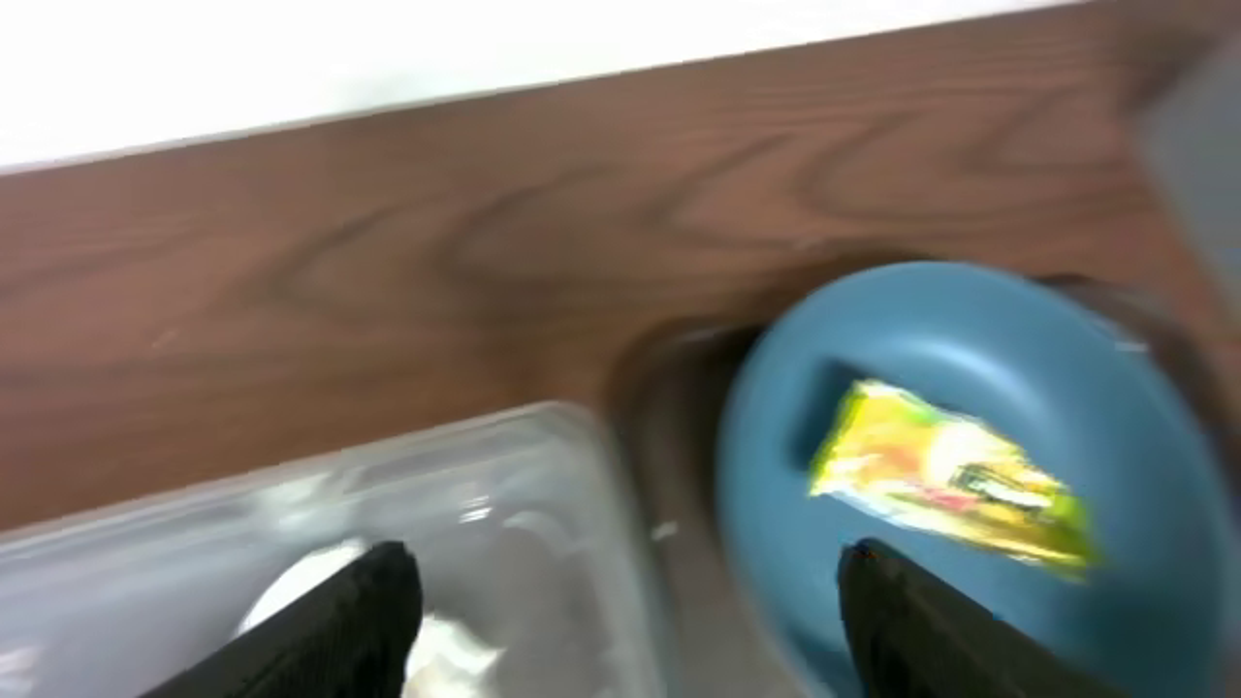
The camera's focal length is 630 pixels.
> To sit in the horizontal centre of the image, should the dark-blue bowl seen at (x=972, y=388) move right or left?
left
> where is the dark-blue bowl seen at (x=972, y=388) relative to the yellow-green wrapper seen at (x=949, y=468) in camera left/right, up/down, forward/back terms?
right 25 millimetres, up 34 millimetres and forward 27 millimetres
